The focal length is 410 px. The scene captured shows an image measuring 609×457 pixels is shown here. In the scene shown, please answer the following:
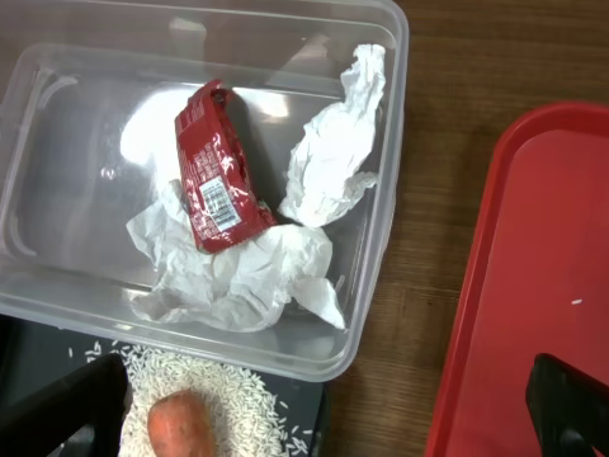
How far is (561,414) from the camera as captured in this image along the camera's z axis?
79 mm

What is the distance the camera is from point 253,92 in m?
0.312

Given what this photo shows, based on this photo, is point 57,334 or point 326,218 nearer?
point 326,218

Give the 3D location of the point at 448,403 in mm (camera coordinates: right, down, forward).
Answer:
(91, 110, 252)

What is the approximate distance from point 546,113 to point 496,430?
8.14 inches

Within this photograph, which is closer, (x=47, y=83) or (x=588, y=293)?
(x=588, y=293)

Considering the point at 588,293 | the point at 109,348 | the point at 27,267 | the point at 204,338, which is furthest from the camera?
the point at 27,267

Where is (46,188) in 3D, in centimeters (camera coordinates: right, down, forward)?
(-20.5, -3.2, 34.0)

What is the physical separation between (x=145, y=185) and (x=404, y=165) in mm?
194

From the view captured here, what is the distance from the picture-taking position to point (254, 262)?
273mm

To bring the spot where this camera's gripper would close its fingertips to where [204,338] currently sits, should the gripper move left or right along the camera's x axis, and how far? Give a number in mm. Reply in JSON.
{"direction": "left", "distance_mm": 58}

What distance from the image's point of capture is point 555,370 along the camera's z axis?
0.081 m

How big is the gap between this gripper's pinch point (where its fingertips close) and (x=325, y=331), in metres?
0.168

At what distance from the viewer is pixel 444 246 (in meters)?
0.276

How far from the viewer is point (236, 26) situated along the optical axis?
0.821ft

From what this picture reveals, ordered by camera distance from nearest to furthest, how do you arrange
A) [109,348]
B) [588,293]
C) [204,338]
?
[204,338] < [588,293] < [109,348]

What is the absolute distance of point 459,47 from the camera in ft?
0.953

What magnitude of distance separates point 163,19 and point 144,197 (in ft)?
0.413

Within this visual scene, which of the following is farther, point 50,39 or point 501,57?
point 50,39

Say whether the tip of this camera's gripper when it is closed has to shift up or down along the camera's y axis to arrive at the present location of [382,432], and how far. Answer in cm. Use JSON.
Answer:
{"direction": "down", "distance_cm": 10.2}

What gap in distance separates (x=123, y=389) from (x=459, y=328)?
208 millimetres

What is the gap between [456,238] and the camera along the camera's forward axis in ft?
0.904

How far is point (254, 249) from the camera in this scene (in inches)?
10.80

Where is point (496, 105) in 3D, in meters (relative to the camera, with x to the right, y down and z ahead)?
(0.135, -0.086, 0.280)

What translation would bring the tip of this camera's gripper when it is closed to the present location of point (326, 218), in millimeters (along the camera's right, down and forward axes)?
(9, -40, 169)

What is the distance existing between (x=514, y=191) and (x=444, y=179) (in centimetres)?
4.6

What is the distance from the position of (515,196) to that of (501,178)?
1.6 cm
